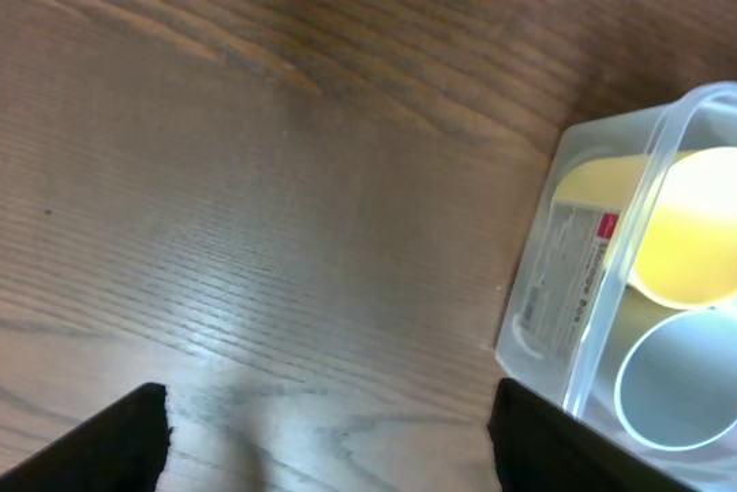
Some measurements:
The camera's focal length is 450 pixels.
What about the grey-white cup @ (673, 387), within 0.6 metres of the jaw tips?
Yes.

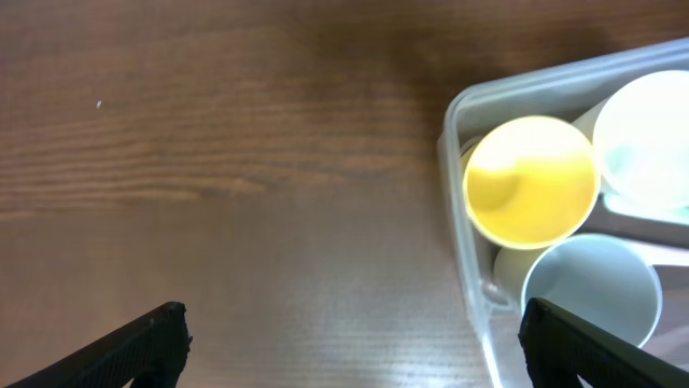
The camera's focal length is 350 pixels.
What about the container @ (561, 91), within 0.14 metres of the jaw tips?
No.

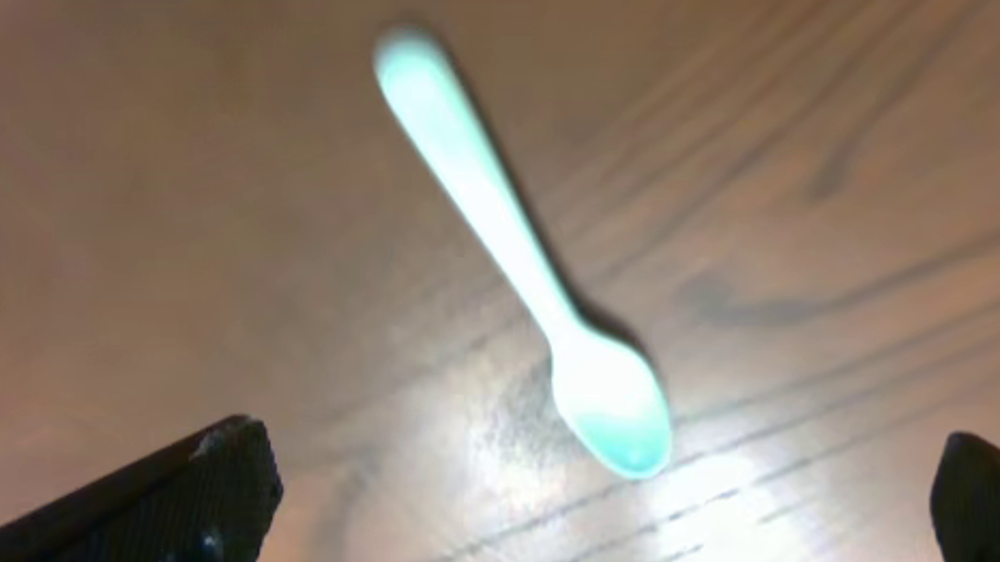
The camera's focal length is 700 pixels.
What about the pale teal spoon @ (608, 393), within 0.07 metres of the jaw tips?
No.

